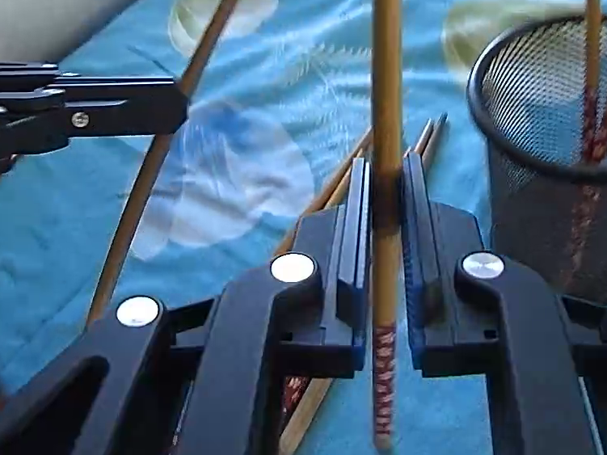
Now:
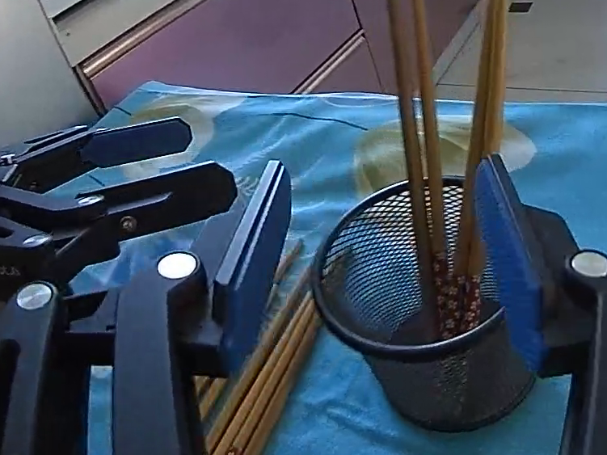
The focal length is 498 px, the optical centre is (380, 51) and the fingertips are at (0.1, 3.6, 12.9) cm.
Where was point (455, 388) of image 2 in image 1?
[579, 240]
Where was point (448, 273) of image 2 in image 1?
[596, 117]
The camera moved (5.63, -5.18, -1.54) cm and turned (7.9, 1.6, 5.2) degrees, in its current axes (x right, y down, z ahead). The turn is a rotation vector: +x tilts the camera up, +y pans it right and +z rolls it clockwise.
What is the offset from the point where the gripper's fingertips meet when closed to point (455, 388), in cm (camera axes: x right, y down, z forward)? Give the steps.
Same point in image 1: (579, 240)
Lens distortion: too large to triangulate
Depth by eye ≈ 16.4 cm
Right of the camera ≈ 3.0 cm
Down from the camera ≈ 13.4 cm
Offset = (right, down, depth) − fingertips = (3.0, 13.4, 16.4) − (0.1, 3.6, 12.9) = (2.9, 9.8, 3.5) cm
Between the fingers? no
